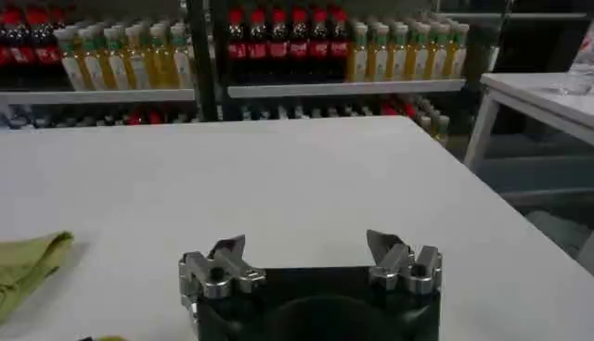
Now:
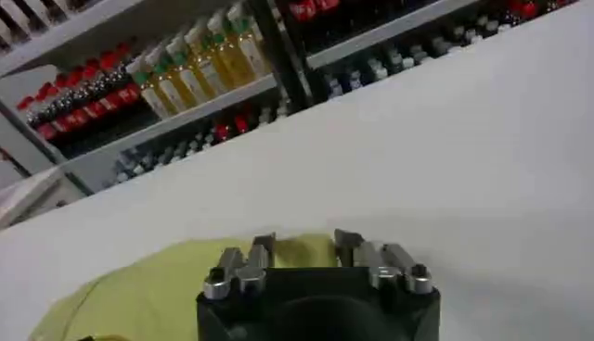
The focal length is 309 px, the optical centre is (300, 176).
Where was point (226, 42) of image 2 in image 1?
[163, 48]
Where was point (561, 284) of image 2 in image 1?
[271, 230]
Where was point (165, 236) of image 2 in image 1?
[57, 175]
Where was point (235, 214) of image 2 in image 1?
[120, 172]
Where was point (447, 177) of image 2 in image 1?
[257, 181]
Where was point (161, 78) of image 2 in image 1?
[89, 54]
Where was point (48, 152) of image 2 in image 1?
out of view
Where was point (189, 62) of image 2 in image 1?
[122, 51]
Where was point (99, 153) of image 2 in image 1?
out of view
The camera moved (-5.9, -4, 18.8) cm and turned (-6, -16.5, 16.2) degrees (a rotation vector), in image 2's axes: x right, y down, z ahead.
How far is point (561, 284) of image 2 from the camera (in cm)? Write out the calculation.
Match in image 1: (271, 230)
Lens distortion: small
Corrected for the turn = (271, 230) rotated by (6, 16.5, -16.2) degrees = (371, 191)
Disparity in x = 371 − 561 = -190 px
Pixels from centre = 371 − 300 = 71 px
Depth = (focal length × move right − pixels from centre × move ahead) ÷ disparity = (309 × (-5.9) − 71 × 18.8) ÷ (-190) = (-1823.1 − 1334.8) ÷ (-190) = -3157.9 ÷ (-190) = 16.6 cm
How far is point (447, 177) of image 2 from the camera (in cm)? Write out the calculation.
Match in image 1: (257, 181)
Lens distortion: small
Corrected for the turn = (257, 181) rotated by (6, 16.5, -16.2) degrees = (344, 148)
Disparity in x = 344 − 447 = -103 px
Pixels from centre = 344 − 300 = 44 px
Depth = (focal length × move right − pixels from centre × move ahead) ÷ disparity = (309 × (-5.9) − 44 × 18.8) ÷ (-103) = (-1823.1 − 827.2) ÷ (-103) = -2650.3 ÷ (-103) = 25.7 cm
